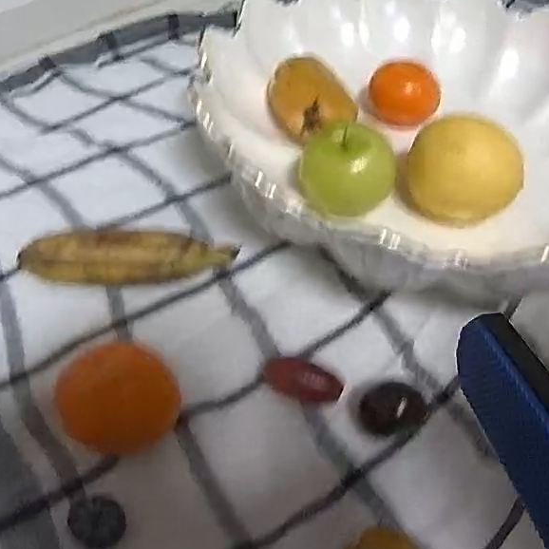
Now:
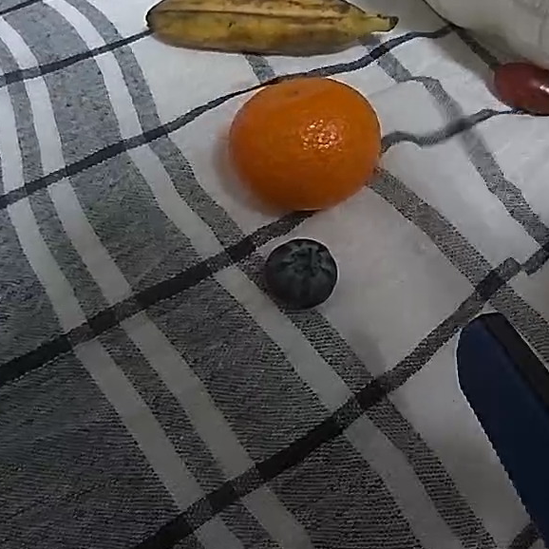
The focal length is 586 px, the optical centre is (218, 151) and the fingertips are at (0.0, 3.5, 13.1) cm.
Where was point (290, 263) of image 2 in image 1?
[83, 518]
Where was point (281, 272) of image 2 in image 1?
[76, 524]
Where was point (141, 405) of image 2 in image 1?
out of view
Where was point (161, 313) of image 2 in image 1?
[6, 540]
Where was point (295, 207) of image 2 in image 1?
[109, 460]
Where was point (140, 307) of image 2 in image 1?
out of view
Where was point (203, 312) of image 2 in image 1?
[32, 543]
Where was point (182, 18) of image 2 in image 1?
[44, 264]
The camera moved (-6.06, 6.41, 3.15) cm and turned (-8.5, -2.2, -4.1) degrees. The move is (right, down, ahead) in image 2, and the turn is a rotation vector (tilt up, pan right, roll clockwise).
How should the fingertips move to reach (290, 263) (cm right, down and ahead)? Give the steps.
In image 1: (83, 518)
Lens distortion: too large to triangulate
Depth ≈ 16.4 cm
Right of the camera = (x - centre x) · depth / focal length = (290 - 218) · 16.4 / 586 = 2.0 cm
Down from the camera = (y - centre y) · depth / focal length = (263 - 151) · 16.4 / 586 = 3.1 cm
From the fingertips = (right, down, depth) - fingertips = (2.0, 3.1, 16.4) - (0.0, 3.5, 13.1) = (2.0, -0.4, 3.3) cm
Would closing now pinch that exact spot? no
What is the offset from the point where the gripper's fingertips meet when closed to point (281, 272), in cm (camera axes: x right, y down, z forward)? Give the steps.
In image 1: (76, 524)
Lens distortion: too large to triangulate
Depth ≈ 16.4 cm
Right of the camera = (x - centre x) · depth / focal length = (281 - 218) · 16.4 / 586 = 1.8 cm
Down from the camera = (y - centre y) · depth / focal length = (272 - 151) · 16.4 / 586 = 3.4 cm
From the fingertips = (right, down, depth) - fingertips = (1.8, 3.4, 16.4) - (0.0, 3.5, 13.1) = (1.8, -0.1, 3.3) cm
Would closing now pinch that exact spot? no
